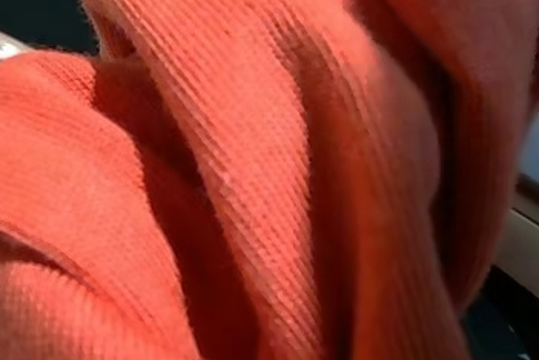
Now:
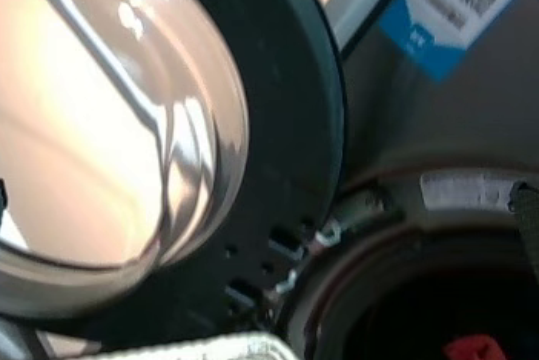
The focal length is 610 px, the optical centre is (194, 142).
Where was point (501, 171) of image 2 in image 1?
hidden
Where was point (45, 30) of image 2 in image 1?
out of view
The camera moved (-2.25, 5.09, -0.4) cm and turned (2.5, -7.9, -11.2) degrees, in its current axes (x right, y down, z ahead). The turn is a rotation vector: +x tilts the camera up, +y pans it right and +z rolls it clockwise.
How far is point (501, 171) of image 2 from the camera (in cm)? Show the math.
Same point in image 1: hidden, so can't triangulate
Depth by eye ≈ 39.1 cm
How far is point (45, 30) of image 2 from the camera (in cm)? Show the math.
Same point in image 1: out of view, so can't triangulate
Depth by eye ≈ 38.2 cm
